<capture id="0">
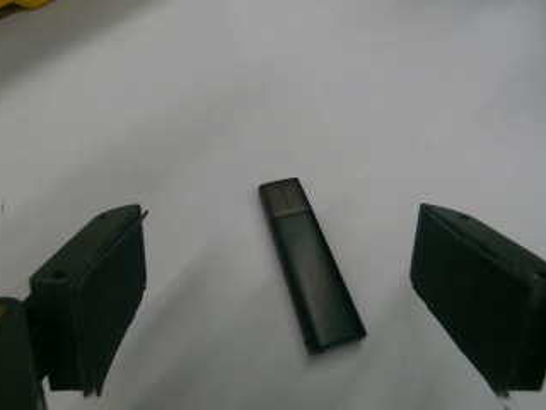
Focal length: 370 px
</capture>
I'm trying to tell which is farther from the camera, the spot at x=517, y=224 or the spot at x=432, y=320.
spot at x=517, y=224

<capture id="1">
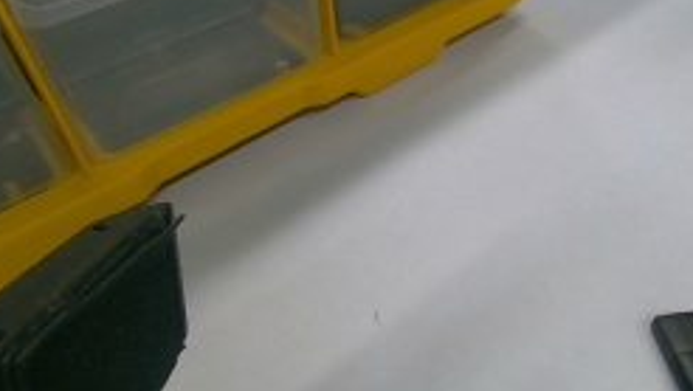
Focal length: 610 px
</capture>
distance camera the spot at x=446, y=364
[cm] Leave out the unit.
20.5

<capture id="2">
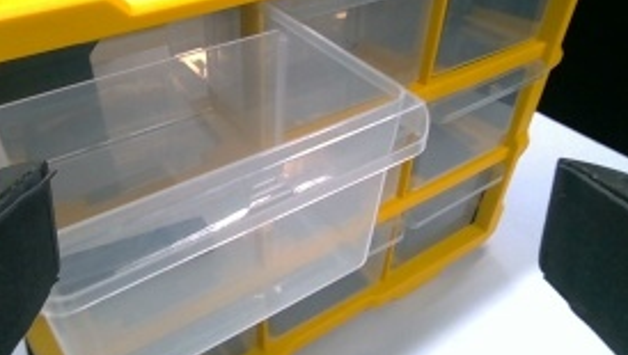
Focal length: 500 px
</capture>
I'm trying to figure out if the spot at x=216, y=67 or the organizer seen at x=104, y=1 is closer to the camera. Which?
organizer seen at x=104, y=1

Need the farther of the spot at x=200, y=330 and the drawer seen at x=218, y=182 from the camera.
spot at x=200, y=330

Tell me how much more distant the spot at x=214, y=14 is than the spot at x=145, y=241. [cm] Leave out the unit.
8.5

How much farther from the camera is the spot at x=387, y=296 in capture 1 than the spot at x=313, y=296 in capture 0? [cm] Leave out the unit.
11.0

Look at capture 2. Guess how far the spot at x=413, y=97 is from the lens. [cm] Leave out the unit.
15.2

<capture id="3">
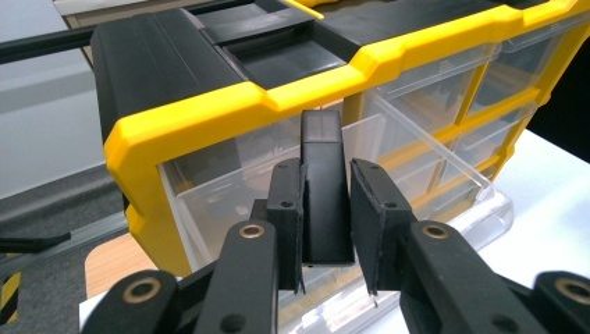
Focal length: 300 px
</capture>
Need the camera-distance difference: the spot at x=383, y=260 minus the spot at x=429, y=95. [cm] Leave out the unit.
-14.6

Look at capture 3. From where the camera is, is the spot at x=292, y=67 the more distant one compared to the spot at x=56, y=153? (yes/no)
No.

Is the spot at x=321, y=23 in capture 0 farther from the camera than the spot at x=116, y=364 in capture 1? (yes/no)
Yes.

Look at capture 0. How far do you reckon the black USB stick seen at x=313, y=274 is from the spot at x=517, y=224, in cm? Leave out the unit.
8.5

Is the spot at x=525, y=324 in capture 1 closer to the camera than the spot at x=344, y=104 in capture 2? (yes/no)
No.

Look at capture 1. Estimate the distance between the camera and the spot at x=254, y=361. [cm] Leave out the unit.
21.3

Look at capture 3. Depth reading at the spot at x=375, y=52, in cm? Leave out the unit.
16.1

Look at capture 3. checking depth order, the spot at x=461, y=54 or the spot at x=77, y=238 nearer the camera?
spot at x=461, y=54

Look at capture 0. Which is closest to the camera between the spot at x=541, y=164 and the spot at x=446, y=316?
spot at x=446, y=316

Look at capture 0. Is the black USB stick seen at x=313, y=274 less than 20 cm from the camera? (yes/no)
Yes.

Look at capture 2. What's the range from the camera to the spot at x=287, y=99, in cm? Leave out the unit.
21.2

